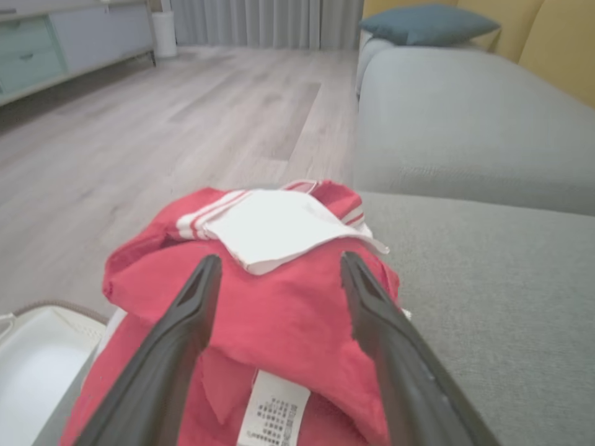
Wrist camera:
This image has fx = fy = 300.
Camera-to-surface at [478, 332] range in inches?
Estimated at 9 inches.
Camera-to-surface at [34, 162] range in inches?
Estimated at 48 inches.
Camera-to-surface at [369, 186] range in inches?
Estimated at 24 inches.
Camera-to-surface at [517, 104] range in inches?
Estimated at 28 inches.
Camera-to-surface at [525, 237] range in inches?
Estimated at 13 inches.
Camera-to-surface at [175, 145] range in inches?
Estimated at 53 inches.
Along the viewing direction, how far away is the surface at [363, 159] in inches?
Roughly 28 inches from the viewpoint.
